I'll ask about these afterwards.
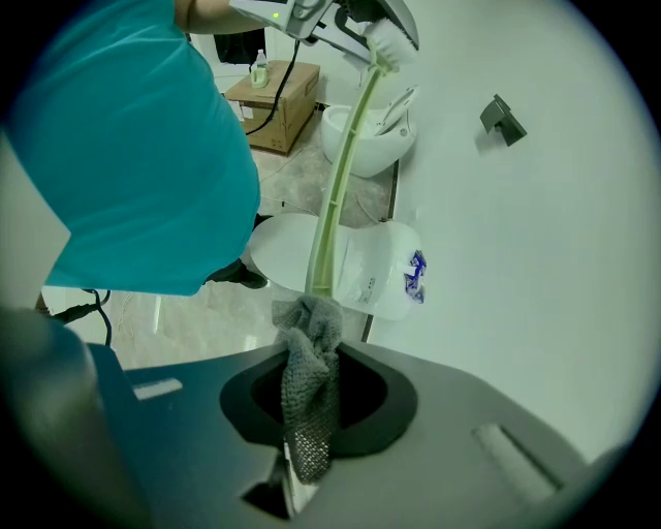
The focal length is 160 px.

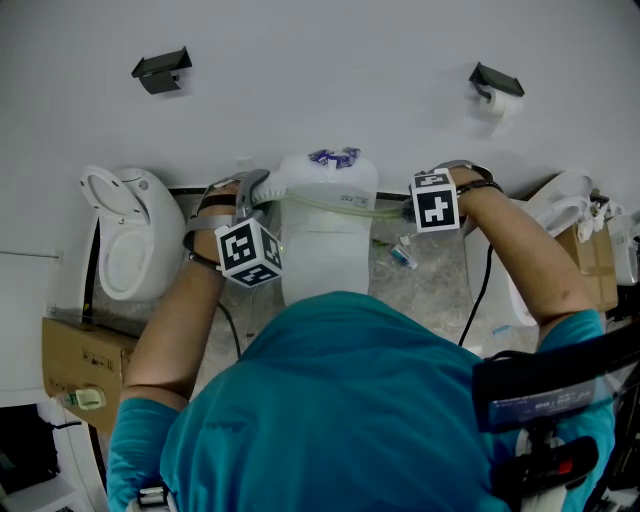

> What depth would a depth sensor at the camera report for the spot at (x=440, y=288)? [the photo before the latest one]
around 22 inches
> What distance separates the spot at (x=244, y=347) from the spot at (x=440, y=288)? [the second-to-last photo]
around 50 inches
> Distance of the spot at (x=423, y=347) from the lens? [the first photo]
around 22 inches
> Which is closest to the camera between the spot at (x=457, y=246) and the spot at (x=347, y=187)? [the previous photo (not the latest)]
the spot at (x=457, y=246)
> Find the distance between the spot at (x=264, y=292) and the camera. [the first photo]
around 41 inches
